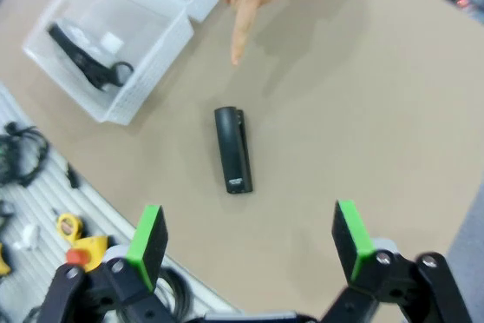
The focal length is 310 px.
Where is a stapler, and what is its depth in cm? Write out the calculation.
Position in the image: (232, 148)
Edge pixels: (228, 107), (238, 193)
Size in pixels = sqrt((238 - 228)**2 + (193 - 107)**2) = 87 px
True size ~ 11.3 cm
Depth = focal length * true size / size in pixels = 310 * 11.3 / 87 = 40.3 cm
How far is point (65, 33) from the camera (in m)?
0.484
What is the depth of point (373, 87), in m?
0.435
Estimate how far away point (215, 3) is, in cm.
51.8
